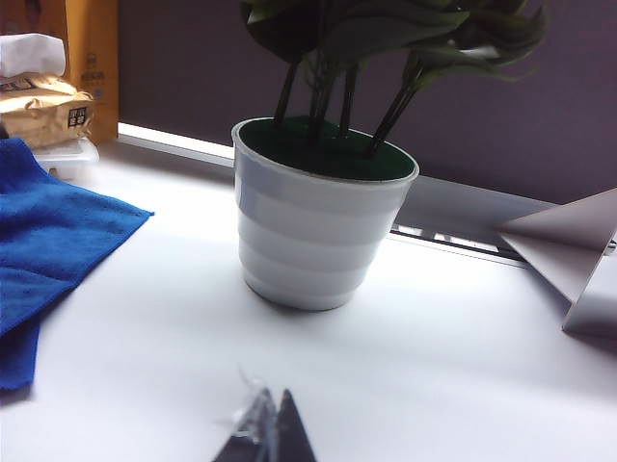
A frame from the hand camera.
Q1. Compared with point (245,363), is point (62,152) closer to the camera? Yes or no?
A1. No

Q2. What is the depth value of the pot at (313,230) in cm? Number only.
A2. 33.5

Q3. So is point (182,332) further from the camera than 20 centimeters, would you say? Yes or no?
A3. Yes

